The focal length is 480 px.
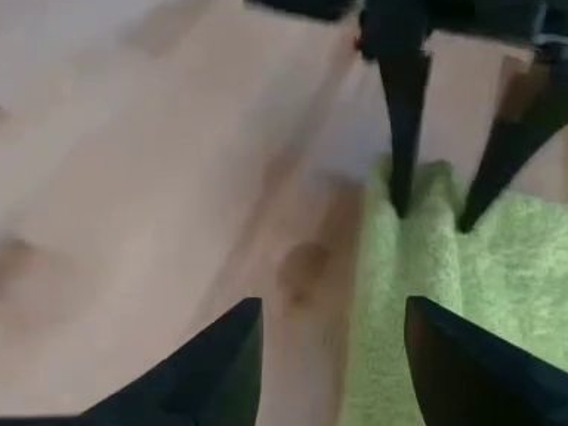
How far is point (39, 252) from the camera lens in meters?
0.188

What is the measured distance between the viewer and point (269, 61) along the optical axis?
286mm

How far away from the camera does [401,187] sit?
220mm

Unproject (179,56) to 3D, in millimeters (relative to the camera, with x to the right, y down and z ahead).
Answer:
(-59, -88, 277)

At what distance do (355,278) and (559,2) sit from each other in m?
0.121

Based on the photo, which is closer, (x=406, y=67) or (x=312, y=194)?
(x=406, y=67)

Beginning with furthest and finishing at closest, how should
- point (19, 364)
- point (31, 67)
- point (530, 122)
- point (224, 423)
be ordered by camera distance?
point (31, 67)
point (530, 122)
point (19, 364)
point (224, 423)

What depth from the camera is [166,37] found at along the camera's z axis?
0.938 ft

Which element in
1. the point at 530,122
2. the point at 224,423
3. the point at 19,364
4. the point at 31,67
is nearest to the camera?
the point at 224,423

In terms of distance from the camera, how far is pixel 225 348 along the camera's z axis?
78mm

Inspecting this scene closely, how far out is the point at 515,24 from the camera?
0.587 ft

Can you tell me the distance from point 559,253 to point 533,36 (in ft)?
0.332

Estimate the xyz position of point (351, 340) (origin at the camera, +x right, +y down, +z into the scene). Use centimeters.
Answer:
(2.6, 4.9, 18.1)

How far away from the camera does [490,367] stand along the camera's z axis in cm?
6.9

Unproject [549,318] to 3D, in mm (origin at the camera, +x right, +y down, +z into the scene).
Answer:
(113, 45, 200)

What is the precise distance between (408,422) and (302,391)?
0.124 feet

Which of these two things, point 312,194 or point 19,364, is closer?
point 19,364

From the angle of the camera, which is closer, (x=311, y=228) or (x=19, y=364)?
(x=19, y=364)

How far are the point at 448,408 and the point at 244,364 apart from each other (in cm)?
3.6

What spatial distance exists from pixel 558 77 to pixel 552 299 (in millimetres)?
93

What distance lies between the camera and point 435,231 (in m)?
0.215

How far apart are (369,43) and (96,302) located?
0.142 m

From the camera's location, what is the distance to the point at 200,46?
28.6cm
